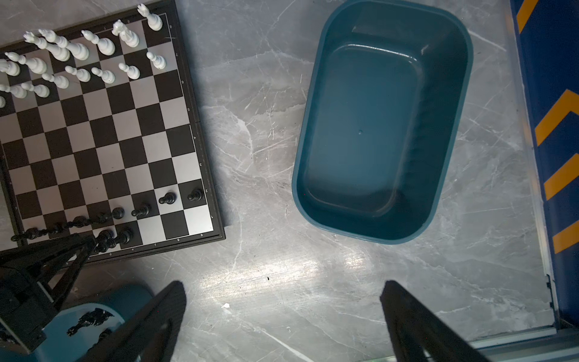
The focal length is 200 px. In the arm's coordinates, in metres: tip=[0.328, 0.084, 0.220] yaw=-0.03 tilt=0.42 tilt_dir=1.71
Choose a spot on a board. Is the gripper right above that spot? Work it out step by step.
Board: at (103, 146)
Where the gripper would land: (291, 203)
Error right in the picture ≈ -0.268 m
Error up in the picture ≈ 0.080 m
Picture right, in the arm's axes = (cos(yaw), sin(yaw)) = (cos(-0.03), sin(-0.03)) = (1.000, -0.030)
Picture up, in the arm's axes = (-sin(yaw), cos(yaw)) = (0.030, 1.000)
Move = error right · picture right + error up · picture up = -0.268 · (1.000, -0.030) + 0.080 · (0.030, 1.000) = (-0.266, 0.088) m
Target = tip + move = (0.328, 0.084) + (-0.266, 0.088) = (0.062, 0.172) m
Length of the move = √((-0.266)² + 0.088²) = 0.280 m
Lined up (within 0.02 m)? 0.280 ≥ 0.02, so no
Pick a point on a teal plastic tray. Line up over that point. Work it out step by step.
Teal plastic tray: at (393, 65)
Where the gripper would land: (291, 203)
Error right in the picture ≈ 0.141 m
Error up in the picture ≈ 0.180 m
Picture right, in the arm's axes = (cos(yaw), sin(yaw)) = (cos(-0.03), sin(-0.03)) = (1.000, -0.030)
Picture up, in the arm's axes = (-sin(yaw), cos(yaw)) = (0.030, 1.000)
Move = error right · picture right + error up · picture up = 0.141 · (1.000, -0.030) + 0.180 · (0.030, 1.000) = (0.146, 0.176) m
Target = tip + move = (0.328, 0.084) + (0.146, 0.176) = (0.474, 0.260) m
Length of the move = √(0.146² + 0.176²) = 0.229 m
Lined up to begin with (within 0.02 m)? 0.229 ≥ 0.02, so no
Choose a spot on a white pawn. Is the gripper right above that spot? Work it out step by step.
White pawn: at (107, 76)
Where the gripper would land: (291, 203)
Error right in the picture ≈ -0.249 m
Error up in the picture ≈ 0.169 m
Picture right, in the arm's axes = (cos(yaw), sin(yaw)) = (cos(-0.03), sin(-0.03)) = (1.000, -0.030)
Picture up, in the arm's axes = (-sin(yaw), cos(yaw)) = (0.030, 1.000)
Move = error right · picture right + error up · picture up = -0.249 · (1.000, -0.030) + 0.169 · (0.030, 1.000) = (-0.244, 0.176) m
Target = tip + move = (0.328, 0.084) + (-0.244, 0.176) = (0.084, 0.260) m
Length of the move = √((-0.244)² + 0.176²) = 0.301 m
Lined up (within 0.02 m)? 0.301 ≥ 0.02, so no
